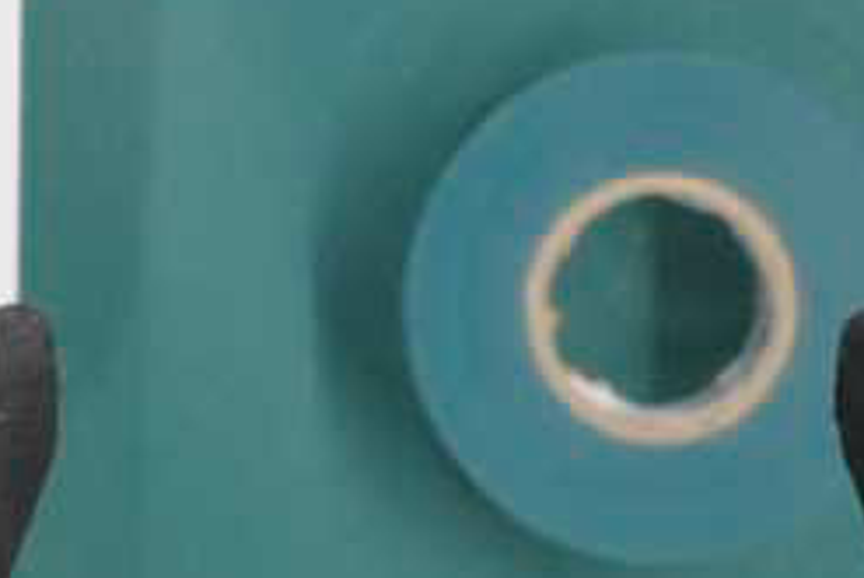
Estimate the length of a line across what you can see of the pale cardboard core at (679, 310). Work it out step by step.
Actual size ~ 3.8 cm
Endpoints: (526, 310), (799, 310)
Size in the image = 799 - 526 = 273 px
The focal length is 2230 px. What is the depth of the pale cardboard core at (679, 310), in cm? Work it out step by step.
Depth = focal length * actual size / size in the image = 2230 * 3.8 / 273 = 31.0 cm
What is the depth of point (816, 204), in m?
0.319
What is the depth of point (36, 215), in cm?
31.9
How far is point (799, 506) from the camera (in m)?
0.320
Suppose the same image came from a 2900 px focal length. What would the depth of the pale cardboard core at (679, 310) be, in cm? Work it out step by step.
Depth = focal length * actual size / size in the image = 2900 * 3.8 / 273 = 40.4 cm
